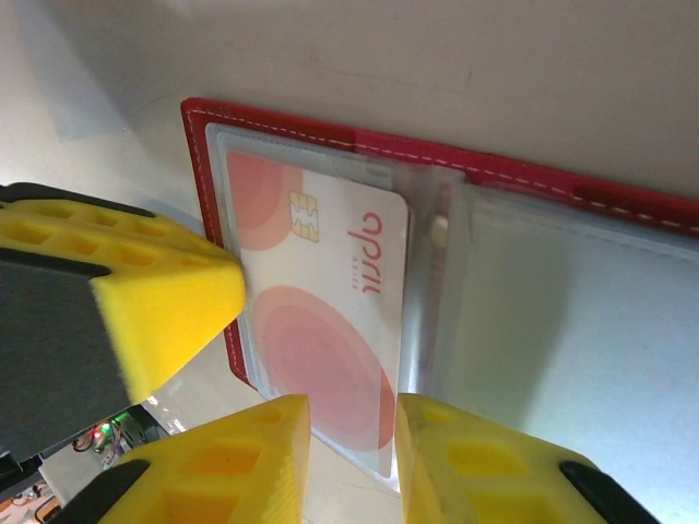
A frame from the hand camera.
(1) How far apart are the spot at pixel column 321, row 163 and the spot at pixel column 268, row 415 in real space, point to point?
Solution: Around 5.2 centimeters, point to point.
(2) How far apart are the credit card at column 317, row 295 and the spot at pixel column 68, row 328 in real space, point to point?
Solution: Around 5.7 centimeters, point to point.
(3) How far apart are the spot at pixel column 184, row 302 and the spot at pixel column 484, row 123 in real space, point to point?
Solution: Around 8.1 centimeters, point to point.
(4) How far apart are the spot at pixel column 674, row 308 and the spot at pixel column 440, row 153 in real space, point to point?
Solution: Around 4.3 centimeters, point to point.
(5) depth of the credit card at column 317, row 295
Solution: The depth is 10.9 centimeters.
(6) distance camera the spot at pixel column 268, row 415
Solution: 8.0 centimeters.
